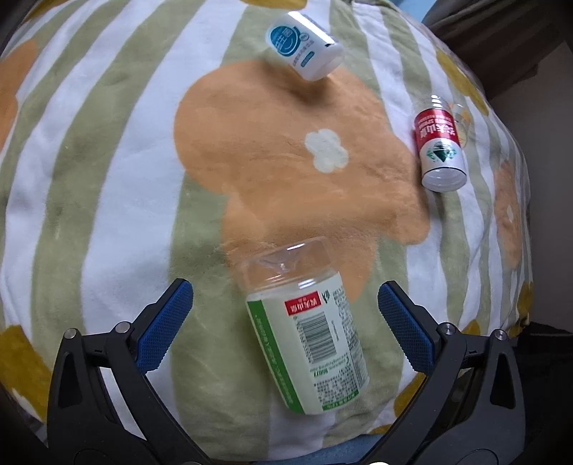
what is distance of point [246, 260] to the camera around 0.154 meters
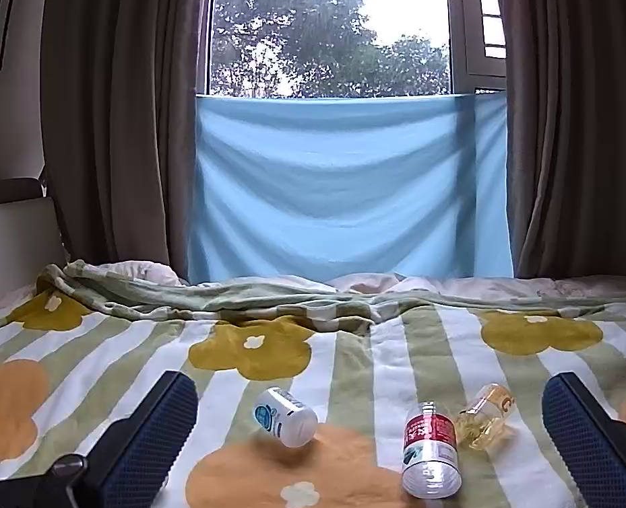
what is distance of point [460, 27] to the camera around 1.195 meters
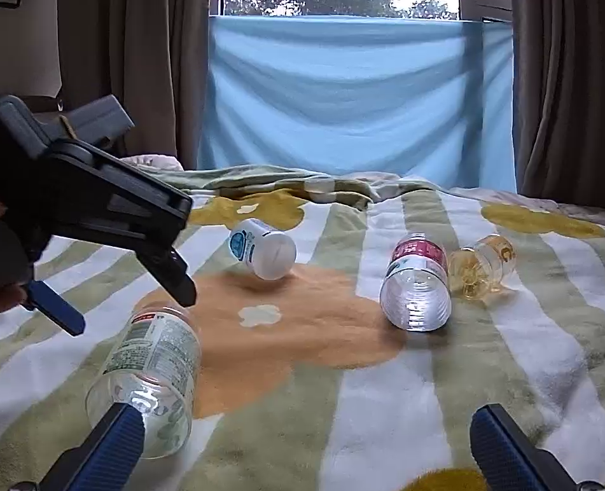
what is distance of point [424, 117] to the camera around 1.203 meters
